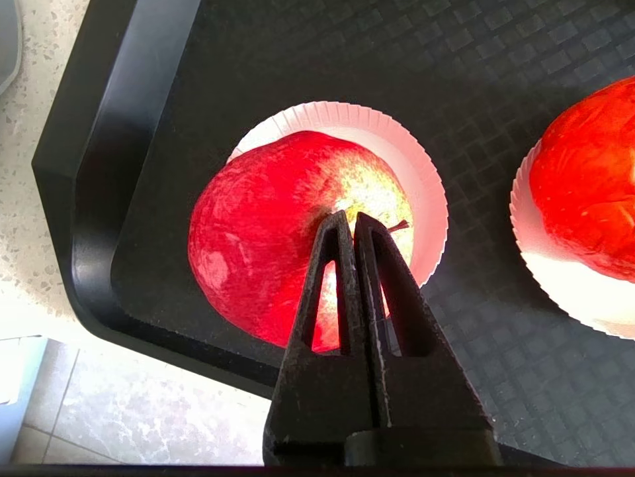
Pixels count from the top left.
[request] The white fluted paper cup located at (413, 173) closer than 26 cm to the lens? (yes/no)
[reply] yes
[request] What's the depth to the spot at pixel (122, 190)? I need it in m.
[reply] About 0.229 m from the camera.
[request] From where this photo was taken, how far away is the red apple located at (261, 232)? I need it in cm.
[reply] Looks like 13.5 cm.
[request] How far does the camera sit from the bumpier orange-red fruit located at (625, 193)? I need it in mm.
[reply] 153 mm, roughly.
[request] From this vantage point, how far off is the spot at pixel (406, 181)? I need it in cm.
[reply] Its depth is about 21.3 cm.
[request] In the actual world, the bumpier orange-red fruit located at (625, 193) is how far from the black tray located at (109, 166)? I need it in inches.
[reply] I get 9.0 in.
